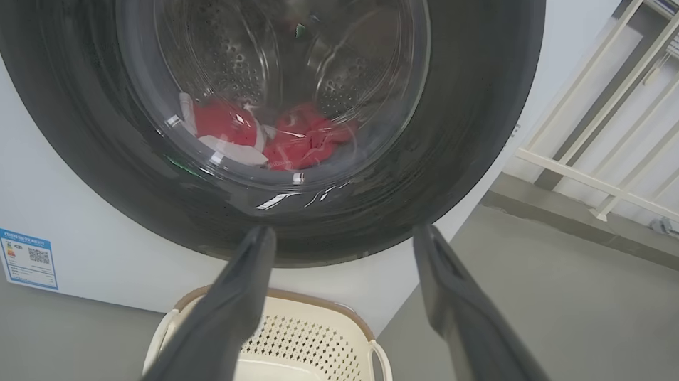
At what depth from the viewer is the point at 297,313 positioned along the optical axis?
547 millimetres

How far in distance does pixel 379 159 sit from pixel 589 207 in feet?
5.836

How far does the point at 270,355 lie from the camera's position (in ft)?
1.902

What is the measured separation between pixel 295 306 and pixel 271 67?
1.154 feet

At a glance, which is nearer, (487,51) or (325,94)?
(487,51)

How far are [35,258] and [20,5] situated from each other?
0.364 meters

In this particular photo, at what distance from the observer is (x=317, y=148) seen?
466mm

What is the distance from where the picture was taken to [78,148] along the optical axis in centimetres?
35.6

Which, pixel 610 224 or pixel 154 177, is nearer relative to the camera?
pixel 154 177

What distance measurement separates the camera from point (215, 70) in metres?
0.445

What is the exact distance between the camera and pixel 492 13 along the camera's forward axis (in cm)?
29.5

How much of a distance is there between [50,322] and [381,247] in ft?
1.702

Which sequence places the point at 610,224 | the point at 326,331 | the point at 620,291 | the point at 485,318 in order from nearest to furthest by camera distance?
the point at 485,318 < the point at 326,331 < the point at 620,291 < the point at 610,224

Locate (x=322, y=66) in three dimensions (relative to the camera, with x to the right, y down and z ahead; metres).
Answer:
(-0.021, -0.151, 0.427)

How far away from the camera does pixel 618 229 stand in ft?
5.180

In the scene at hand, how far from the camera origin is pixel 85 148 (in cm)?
35.7

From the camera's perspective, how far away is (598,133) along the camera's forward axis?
5.085 ft

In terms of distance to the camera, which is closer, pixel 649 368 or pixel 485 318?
pixel 485 318

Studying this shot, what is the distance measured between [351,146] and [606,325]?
45.19 inches

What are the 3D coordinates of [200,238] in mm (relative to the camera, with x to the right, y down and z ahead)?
(-169, 59, 421)

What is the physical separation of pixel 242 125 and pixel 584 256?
1.536 m

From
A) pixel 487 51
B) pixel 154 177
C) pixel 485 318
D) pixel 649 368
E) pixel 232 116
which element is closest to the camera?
pixel 485 318

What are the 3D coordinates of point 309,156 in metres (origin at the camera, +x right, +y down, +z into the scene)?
(-0.038, -0.045, 0.459)
